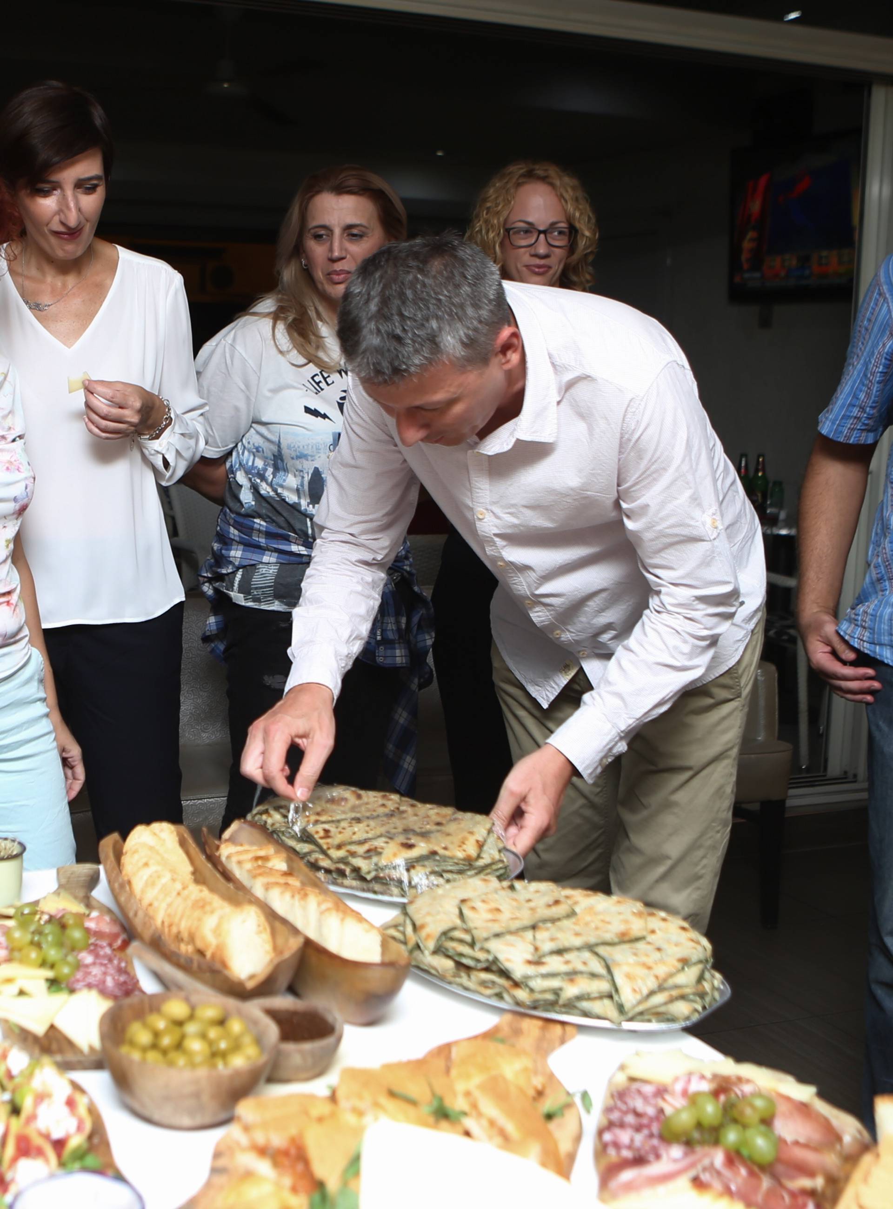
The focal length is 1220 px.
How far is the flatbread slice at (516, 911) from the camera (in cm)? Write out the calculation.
Opposite edges: (464, 921), (562, 892)
Real size ≈ 10.4 cm
Size in the image = √((562 - 464)² + (921 - 892)²) = 102 px
Depth = focal length · real size / size in the image = 1220 · 10.4 / 102 = 124.4 cm
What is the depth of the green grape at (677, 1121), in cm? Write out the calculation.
Opposite edges: (660, 1125), (697, 1125)
Real size ≈ 2.7 cm
Size in the image = 697 - 660 = 37 px
Depth = focal length · real size / size in the image = 1220 · 2.7 / 37 = 89.0 cm
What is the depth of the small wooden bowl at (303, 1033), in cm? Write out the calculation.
Opposite edges: (251, 1003), (327, 1069)
Real size ≈ 8.3 cm
Size in the image = √((327 - 251)² + (1069 - 1003)²) = 101 px
Depth = focal length · real size / size in the image = 1220 · 8.3 / 101 = 100.3 cm
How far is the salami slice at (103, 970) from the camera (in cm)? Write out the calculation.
Opposite edges: (66, 984), (139, 984)
Real size ≈ 6.6 cm
Size in the image = 139 - 66 = 73 px
Depth = focal length · real size / size in the image = 1220 · 6.6 / 73 = 110.3 cm
